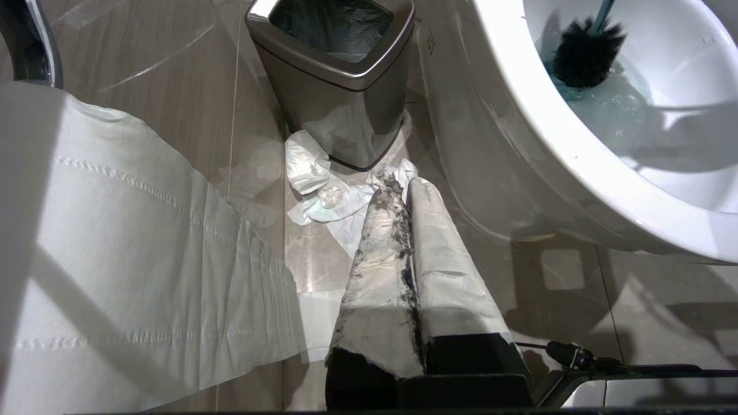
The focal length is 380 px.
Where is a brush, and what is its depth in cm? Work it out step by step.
Pixel: (592, 41)
Opposite edges: (565, 31), (616, 54)
Apparent size = sqrt((616 - 565)^2 + (54 - 31)^2) = 56 px
True size: about 8.1 cm
Distance = focal length * true size / apparent size = 380 * 8.1 / 56 = 55.0 cm
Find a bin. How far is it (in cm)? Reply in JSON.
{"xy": [331, 42], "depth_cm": 68.5}
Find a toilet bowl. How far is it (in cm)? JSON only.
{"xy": [601, 165], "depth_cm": 33.5}
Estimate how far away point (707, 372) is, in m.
0.453
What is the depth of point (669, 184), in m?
0.445
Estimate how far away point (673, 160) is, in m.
0.465
